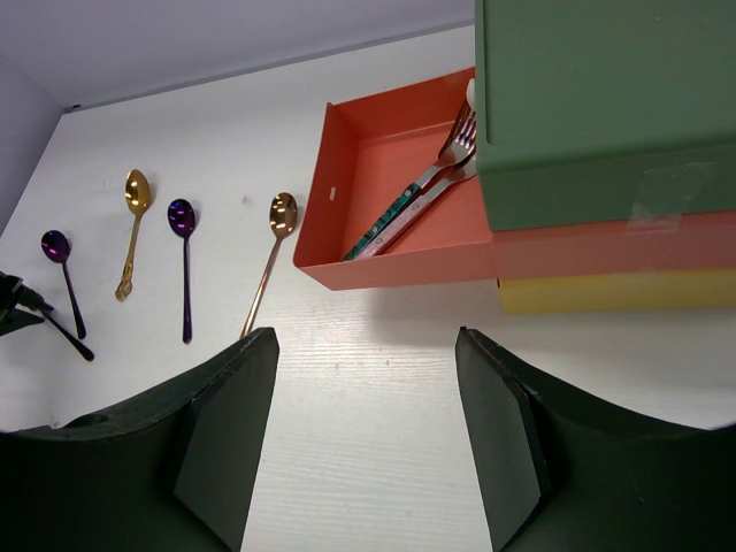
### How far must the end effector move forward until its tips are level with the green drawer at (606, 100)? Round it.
Looking down the gripper's axis, the fingertips are behind the green drawer at (606, 100) by 14 centimeters.

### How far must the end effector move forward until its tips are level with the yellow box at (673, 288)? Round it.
Looking down the gripper's axis, the fingertips are behind the yellow box at (673, 288) by 13 centimeters.

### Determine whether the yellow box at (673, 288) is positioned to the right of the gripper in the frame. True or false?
true

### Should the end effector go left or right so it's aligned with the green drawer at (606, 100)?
To center on the green drawer at (606, 100), the arm must translate right.

